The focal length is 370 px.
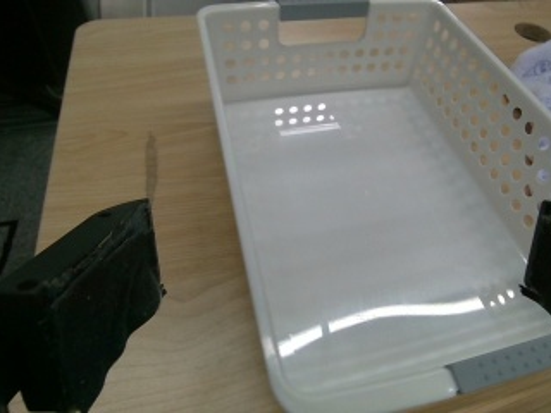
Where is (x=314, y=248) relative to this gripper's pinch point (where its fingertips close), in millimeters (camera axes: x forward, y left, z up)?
(144, -8, -23)

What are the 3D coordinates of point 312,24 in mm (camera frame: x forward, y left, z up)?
(441, -45, 217)

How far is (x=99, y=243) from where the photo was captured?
0.228 feet

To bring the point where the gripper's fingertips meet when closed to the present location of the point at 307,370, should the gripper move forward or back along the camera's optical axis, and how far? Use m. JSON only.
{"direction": "forward", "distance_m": 0.097}

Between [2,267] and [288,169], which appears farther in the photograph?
[2,267]

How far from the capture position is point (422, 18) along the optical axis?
1.060 feet

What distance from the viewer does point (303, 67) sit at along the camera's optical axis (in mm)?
338

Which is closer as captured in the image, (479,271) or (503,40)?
(479,271)

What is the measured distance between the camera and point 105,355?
0.071 m

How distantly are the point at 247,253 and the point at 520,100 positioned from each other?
0.219m

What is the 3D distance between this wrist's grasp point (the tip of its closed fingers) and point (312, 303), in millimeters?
132

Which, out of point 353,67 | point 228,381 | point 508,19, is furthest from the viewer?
point 508,19

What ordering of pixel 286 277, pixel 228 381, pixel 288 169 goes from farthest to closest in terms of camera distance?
pixel 288 169
pixel 286 277
pixel 228 381

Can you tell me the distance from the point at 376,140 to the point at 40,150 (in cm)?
120.8

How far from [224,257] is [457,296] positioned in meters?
0.156

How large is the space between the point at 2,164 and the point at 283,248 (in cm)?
123.5

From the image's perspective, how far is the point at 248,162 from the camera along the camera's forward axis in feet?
0.991

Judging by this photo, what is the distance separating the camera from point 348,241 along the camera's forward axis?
26.0 cm

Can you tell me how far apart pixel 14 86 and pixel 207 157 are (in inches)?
46.73

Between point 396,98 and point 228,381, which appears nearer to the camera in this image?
point 228,381

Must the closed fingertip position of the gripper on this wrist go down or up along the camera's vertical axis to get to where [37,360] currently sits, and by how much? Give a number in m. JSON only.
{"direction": "down", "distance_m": 0.017}

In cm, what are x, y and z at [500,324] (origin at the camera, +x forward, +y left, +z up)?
(22.6, -14.3, -7.5)

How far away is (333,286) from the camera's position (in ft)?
0.784

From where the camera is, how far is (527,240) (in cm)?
25.2

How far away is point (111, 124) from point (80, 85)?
0.220 feet

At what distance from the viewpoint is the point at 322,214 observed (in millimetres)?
273

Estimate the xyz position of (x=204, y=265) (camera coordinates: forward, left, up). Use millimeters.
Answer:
(249, 46, -39)
